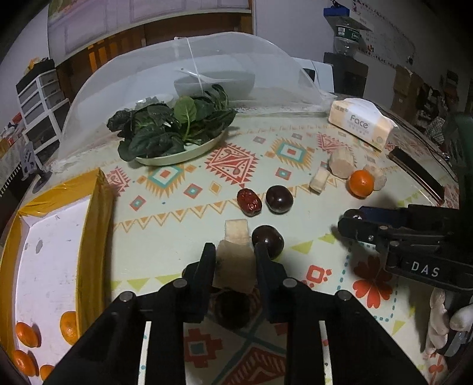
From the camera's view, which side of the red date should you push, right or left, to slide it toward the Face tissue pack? left
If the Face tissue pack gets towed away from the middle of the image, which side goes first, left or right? right
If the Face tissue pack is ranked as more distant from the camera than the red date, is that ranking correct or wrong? correct
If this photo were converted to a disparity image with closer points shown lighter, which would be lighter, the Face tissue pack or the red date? the red date
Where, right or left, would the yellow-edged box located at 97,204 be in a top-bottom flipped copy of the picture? left
